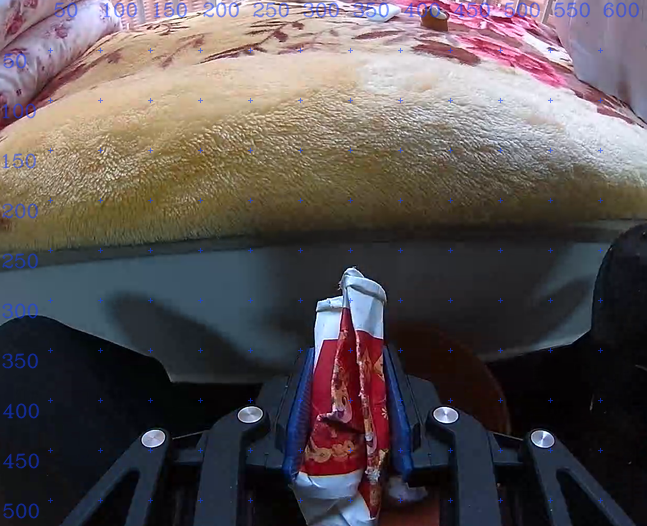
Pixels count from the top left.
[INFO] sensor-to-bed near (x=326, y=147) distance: 14.4 centimeters
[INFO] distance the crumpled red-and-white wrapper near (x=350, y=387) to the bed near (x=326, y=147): 10.7 centimeters
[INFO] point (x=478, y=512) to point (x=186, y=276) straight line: 25.4 centimeters
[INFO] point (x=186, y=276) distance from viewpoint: 24.9 centimeters
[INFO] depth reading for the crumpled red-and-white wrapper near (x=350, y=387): 8.6 centimeters
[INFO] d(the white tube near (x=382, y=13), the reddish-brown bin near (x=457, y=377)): 54.6 centimeters
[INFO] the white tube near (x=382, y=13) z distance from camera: 39.4 centimeters
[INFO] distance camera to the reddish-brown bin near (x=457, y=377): 34.4 centimeters
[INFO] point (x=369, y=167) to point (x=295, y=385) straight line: 10.4 centimeters
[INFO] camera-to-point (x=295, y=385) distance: 9.0 centimeters
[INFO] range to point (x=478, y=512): 4.1 centimeters
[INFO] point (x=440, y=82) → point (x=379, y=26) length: 31.0 centimeters
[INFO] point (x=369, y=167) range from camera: 14.8 centimeters
